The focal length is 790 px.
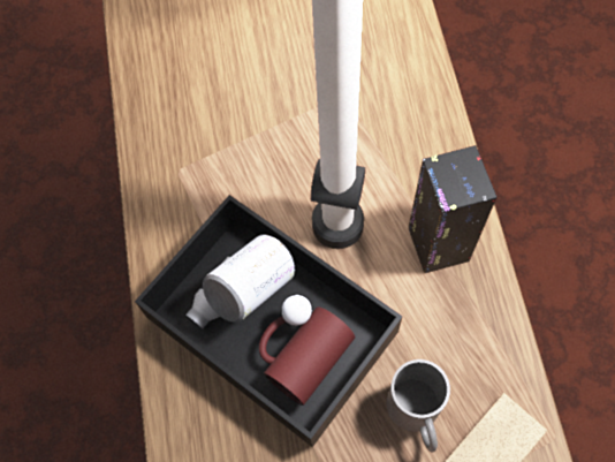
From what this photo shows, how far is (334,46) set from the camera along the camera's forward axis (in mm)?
726

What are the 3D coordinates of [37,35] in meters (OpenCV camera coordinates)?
(-0.719, -0.521, 2.108)

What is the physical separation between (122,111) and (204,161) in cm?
16.8

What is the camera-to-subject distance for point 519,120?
1956 mm

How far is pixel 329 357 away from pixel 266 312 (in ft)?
0.435

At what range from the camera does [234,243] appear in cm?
117.1

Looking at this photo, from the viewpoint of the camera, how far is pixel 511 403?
3.420 ft

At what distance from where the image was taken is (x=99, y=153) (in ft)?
6.425

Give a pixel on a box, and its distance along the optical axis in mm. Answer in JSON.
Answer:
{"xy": [450, 207], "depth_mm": 948}

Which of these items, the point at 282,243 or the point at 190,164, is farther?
the point at 190,164

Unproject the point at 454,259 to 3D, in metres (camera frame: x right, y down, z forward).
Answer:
(0.209, 0.041, 1.122)

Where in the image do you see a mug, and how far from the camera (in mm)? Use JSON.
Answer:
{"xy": [306, 354], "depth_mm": 1031}

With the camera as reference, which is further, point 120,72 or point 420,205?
point 120,72

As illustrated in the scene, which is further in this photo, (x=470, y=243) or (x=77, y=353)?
(x=77, y=353)

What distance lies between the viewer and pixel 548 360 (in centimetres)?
171.6

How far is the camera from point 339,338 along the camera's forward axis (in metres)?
1.046

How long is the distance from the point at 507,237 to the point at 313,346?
3.049 ft

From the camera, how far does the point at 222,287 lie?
101.2 centimetres

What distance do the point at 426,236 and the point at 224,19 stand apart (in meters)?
0.550
